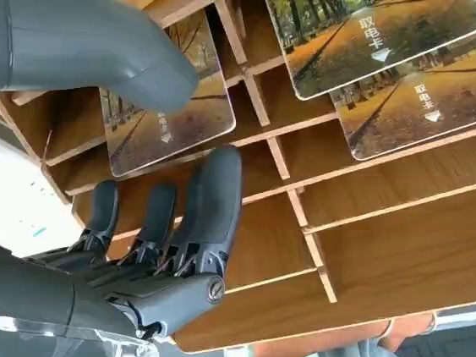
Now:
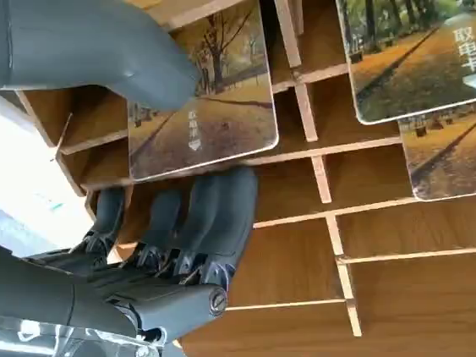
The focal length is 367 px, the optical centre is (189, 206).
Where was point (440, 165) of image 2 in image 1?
[369, 129]
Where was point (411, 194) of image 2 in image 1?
[351, 157]
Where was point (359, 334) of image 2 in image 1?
[334, 300]
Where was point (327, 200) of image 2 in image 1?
[286, 175]
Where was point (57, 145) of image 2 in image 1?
[41, 158]
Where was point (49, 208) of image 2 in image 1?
[32, 234]
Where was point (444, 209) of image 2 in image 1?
[383, 172]
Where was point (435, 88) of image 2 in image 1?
[352, 65]
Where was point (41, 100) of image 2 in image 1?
[23, 116]
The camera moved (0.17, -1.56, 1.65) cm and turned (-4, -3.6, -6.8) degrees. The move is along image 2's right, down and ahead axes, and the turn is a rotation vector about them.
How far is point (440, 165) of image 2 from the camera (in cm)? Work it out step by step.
Same point in image 1: (369, 129)
Lens distortion: small
With the camera's turn undone = (369, 129) rotated by (4, 3.6, 6.8) degrees = (412, 123)
Parallax in y = 123 − 165 = -42 px
Pixels from centre = 123 − 206 = -83 px
Depth = (focal length × move down − pixels from centre × move ahead) / parallax = (367 × (-1.56) − (-83) × 1.65) / (-42) = (-572.52 − (-136.95)) / (-42) = -435.57 / (-42) = 10.4 cm
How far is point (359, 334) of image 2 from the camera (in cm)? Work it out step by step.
Same point in image 1: (334, 300)
Lens distortion: small
With the camera's turn undone = (334, 300) rotated by (4, 3.6, 6.8) degrees = (348, 293)
Parallax in y = 293 − 334 = -41 px
Pixels from centre = 293 − 206 = 87 px
Depth = (focal length × move down − pixels from centre × move ahead) / parallax = (367 × (-1.56) − 87 × 1.65) / (-41) = (-572.52 − 143.55) / (-41) = -716.07 / (-41) = 17.5 cm
